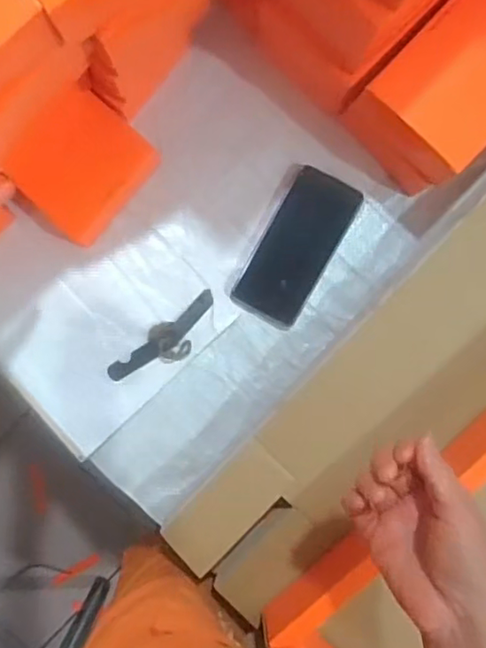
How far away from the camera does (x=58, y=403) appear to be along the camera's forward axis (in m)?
0.624

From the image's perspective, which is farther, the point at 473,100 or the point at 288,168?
the point at 288,168

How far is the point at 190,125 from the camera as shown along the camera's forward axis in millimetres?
635

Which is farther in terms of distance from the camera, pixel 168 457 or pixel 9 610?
pixel 9 610

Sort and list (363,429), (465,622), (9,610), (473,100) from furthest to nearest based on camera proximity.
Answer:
(9,610)
(363,429)
(473,100)
(465,622)

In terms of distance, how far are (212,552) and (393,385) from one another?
0.256m

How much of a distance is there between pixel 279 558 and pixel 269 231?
0.346 m

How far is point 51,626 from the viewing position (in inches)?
49.65

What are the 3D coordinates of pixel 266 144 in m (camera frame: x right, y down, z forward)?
(0.022, -0.194, 0.641)

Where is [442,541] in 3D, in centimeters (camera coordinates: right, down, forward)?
(11.7, 13.1, 36.2)

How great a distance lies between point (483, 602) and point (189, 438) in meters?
0.351

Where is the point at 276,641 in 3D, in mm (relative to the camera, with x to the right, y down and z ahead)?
(29, 291, 528)

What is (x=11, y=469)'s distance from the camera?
4.226 ft

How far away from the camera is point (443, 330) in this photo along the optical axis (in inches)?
24.66

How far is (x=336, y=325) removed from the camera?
65.4 centimetres

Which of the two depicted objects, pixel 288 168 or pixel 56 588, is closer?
pixel 288 168

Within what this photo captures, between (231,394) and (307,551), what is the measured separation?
0.589ft

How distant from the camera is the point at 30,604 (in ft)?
4.135

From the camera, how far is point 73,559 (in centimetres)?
130.3

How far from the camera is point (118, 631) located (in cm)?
51.0

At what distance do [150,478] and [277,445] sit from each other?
15.2 cm

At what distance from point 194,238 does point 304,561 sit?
360 mm

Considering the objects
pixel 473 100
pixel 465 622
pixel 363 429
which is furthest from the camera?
pixel 363 429
